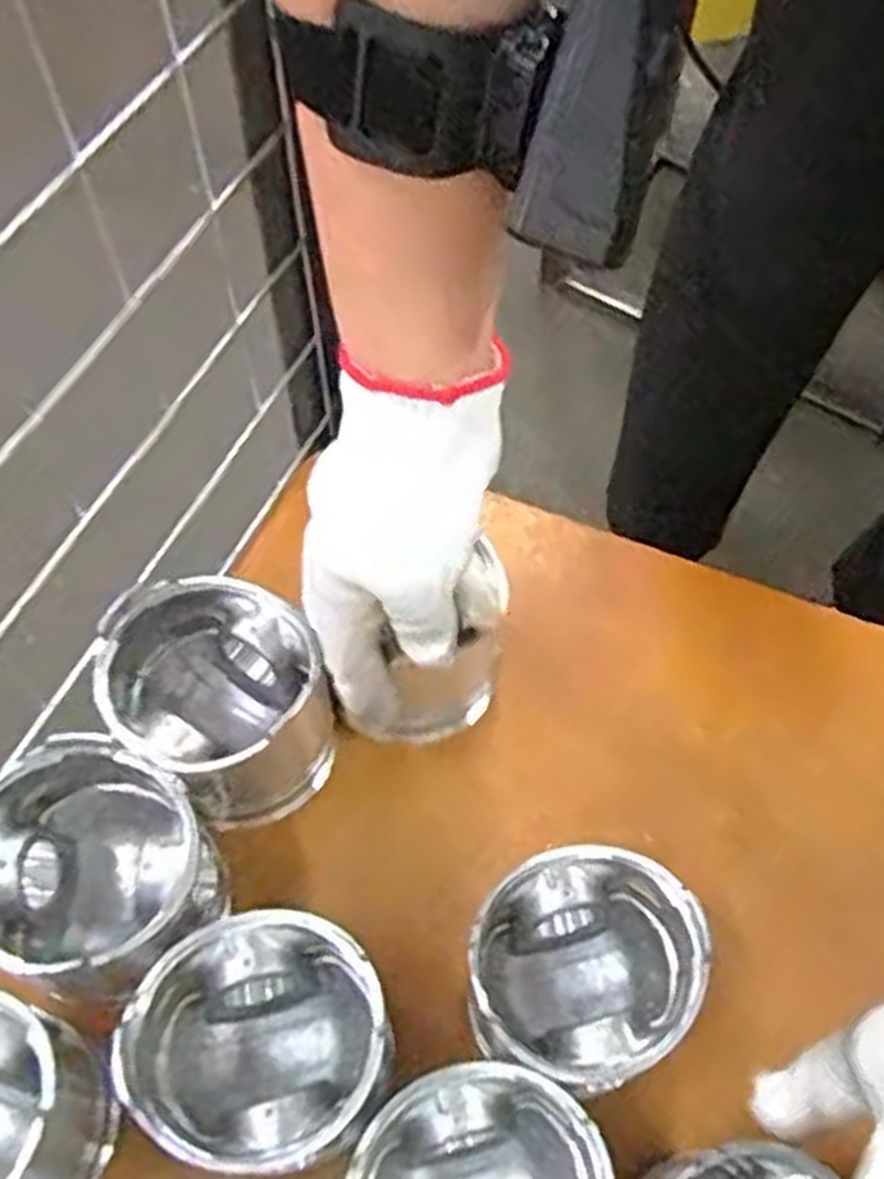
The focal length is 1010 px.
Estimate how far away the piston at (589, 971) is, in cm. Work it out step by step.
Edges: (589, 845), (589, 1099)
Actual span ≈ 10.4 cm
Apparent span = 1099 - 845 = 254 px
Distance from the camera = focal length × actual span / apparent span = 1010 × 10.4 / 254 = 41.4 cm
